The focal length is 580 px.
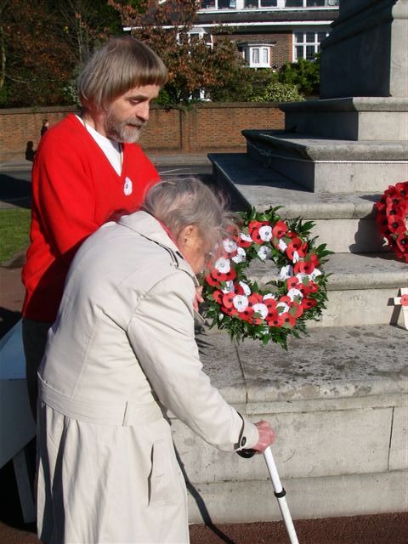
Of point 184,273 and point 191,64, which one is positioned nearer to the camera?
point 184,273

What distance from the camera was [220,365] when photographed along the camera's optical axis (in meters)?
2.90

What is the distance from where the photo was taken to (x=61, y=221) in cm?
209

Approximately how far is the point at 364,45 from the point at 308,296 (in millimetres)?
3510

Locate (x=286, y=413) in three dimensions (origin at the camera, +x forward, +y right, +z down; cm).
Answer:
(269, 39, 66)

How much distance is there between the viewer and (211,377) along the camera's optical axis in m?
2.78

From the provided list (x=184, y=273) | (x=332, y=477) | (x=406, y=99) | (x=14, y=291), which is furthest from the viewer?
(x=14, y=291)

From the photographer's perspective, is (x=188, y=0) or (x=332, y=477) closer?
(x=332, y=477)

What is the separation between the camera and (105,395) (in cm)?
171

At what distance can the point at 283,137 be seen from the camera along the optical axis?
600 centimetres

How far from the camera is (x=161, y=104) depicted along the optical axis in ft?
83.5

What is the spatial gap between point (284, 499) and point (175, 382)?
0.90 m

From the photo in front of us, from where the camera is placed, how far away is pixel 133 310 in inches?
62.0

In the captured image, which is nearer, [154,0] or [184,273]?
[184,273]

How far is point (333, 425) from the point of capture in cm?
272

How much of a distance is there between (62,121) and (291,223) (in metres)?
1.65

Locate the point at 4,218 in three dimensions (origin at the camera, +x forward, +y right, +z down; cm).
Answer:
(1033, -356, -95)

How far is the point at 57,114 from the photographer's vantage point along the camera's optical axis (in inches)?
1014

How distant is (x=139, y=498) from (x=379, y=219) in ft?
8.40

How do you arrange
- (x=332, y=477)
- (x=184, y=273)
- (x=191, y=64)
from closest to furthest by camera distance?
(x=184, y=273) → (x=332, y=477) → (x=191, y=64)

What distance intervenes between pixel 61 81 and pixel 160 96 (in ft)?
17.7

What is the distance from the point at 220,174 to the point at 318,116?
1282 mm

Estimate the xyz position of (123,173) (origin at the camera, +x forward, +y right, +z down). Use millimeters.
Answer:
(2355, -327, -399)
